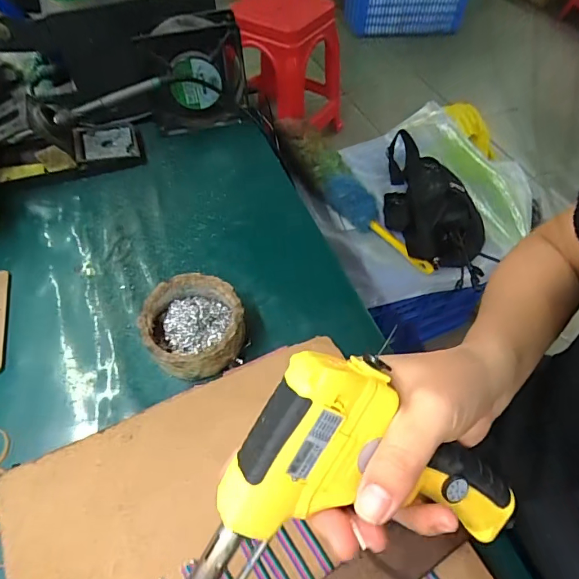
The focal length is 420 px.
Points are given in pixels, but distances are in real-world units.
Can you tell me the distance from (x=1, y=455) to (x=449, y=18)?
111.25 inches

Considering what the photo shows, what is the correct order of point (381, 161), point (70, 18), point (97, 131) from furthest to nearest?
point (381, 161), point (97, 131), point (70, 18)

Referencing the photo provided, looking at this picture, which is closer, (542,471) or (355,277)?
(542,471)

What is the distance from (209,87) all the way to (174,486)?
451 millimetres

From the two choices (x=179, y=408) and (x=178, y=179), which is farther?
(x=178, y=179)

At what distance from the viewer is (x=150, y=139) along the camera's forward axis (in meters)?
0.55

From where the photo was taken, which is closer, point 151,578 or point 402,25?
point 151,578

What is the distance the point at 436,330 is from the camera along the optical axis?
1.16m

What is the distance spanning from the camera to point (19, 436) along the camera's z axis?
322 mm

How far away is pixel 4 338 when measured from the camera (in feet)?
1.22

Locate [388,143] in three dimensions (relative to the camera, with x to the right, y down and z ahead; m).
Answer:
(0.254, -0.373, 1.067)

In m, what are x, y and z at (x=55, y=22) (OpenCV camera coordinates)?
(-0.257, -0.293, 0.459)

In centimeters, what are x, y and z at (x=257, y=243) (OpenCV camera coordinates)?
(-3.5, -4.9, 44.8)

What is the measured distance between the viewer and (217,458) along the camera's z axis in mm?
291

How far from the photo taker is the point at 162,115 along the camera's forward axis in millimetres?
538

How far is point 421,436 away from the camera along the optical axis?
178mm

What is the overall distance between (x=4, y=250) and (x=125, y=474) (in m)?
0.30

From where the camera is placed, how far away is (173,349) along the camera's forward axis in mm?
356

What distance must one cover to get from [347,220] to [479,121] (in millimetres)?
572

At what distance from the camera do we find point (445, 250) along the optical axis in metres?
0.83

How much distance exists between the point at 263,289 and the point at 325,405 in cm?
23.4

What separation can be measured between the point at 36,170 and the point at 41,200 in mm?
52

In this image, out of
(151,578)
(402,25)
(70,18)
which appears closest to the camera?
(151,578)
